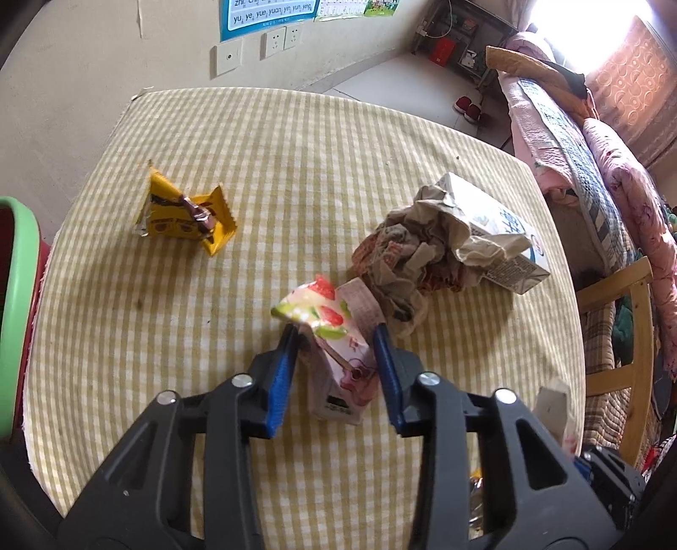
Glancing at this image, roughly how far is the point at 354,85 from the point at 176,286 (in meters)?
1.316

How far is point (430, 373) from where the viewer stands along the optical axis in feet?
0.256

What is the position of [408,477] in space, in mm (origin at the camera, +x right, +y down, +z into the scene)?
(45, 132, 119)

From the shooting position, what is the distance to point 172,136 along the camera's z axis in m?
0.176

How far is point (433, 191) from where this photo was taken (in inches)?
4.81

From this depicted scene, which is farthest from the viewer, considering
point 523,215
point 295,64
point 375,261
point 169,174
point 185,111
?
point 295,64

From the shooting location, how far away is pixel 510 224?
16.6 cm

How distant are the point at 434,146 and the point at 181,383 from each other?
29.8 centimetres

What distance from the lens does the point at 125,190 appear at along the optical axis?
0.483 ft

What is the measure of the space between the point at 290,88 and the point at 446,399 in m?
1.001

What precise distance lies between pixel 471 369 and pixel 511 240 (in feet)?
0.313

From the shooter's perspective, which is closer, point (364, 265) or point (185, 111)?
point (364, 265)

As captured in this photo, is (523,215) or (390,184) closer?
(390,184)

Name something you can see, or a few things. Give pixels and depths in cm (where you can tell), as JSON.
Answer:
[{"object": "blue-and-white milk carton", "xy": [499, 229]}, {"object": "yellow wrapper", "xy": [186, 216], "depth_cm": 12.8}, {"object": "green-rimmed bin", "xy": [17, 296]}, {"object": "pink strawberry-print carton", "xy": [339, 364], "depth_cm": 10.3}, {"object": "wooden chair", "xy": [639, 339]}, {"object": "bed", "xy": [593, 148]}]

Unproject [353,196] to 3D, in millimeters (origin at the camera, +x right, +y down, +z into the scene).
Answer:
(12, -51, 188)

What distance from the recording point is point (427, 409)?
6.7 cm

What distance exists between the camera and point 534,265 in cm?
15.5

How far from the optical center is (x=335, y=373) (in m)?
0.101
